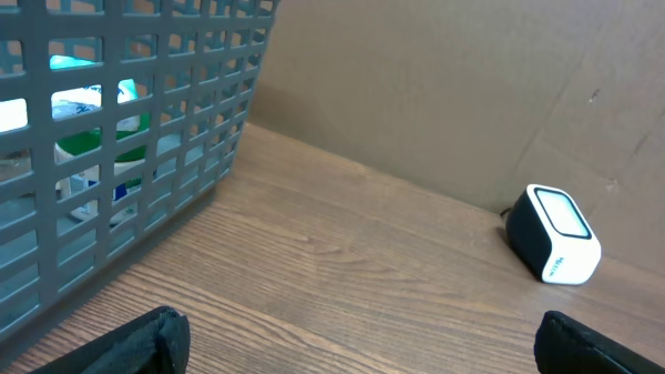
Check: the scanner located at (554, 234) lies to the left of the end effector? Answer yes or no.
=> no
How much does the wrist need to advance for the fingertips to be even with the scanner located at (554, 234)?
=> 12.8 inches
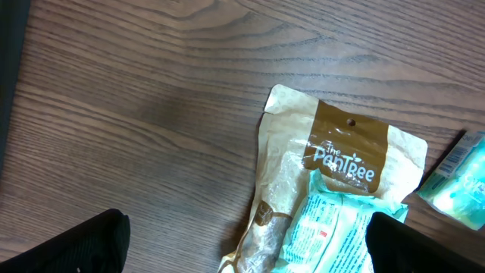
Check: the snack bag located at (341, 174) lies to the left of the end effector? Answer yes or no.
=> no
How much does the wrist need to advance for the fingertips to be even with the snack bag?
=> 4.0 inches
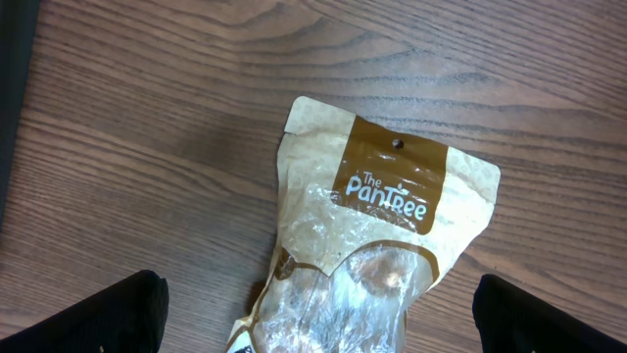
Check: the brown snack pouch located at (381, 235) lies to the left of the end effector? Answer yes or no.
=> no
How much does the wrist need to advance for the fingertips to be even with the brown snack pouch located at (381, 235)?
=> 4.0 inches
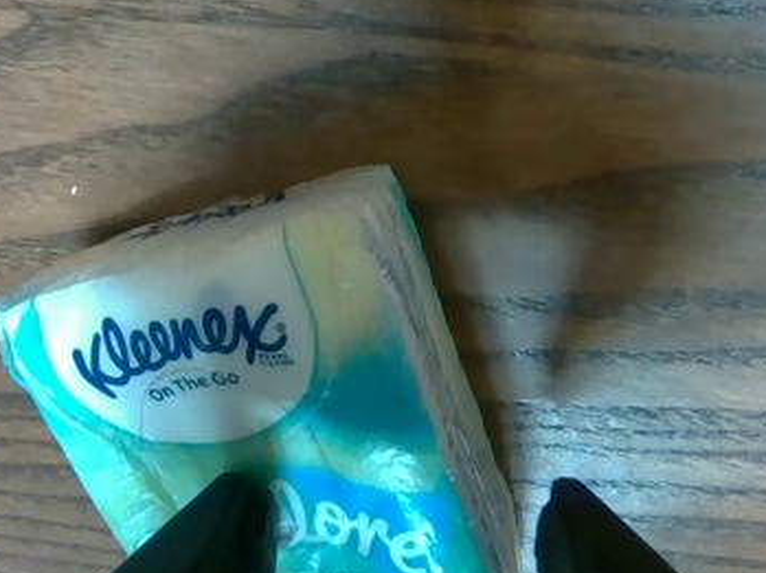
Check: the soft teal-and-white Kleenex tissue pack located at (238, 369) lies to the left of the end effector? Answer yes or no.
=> yes
